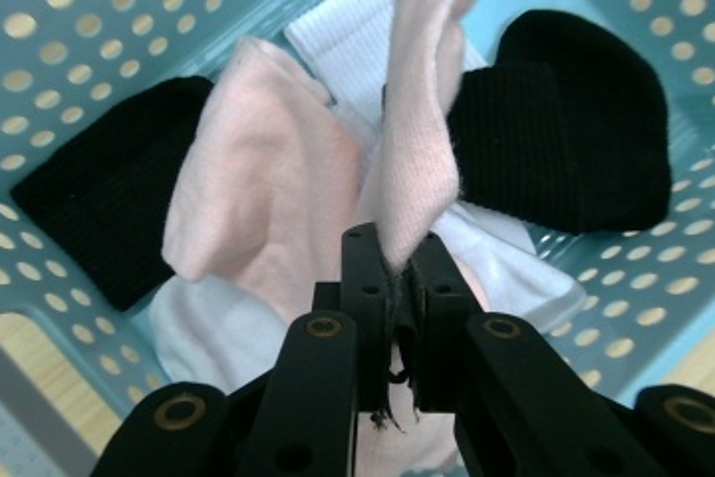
The distance from the camera to the basket is 144 millimetres.
To grasp the soft pink knitted sock at pixel (267, 191), the gripper must open about 58 millimetres.
Straight-line distance, the basket at pixel (38, 62) to the soft pink knitted sock at pixel (267, 191): 88 millimetres.
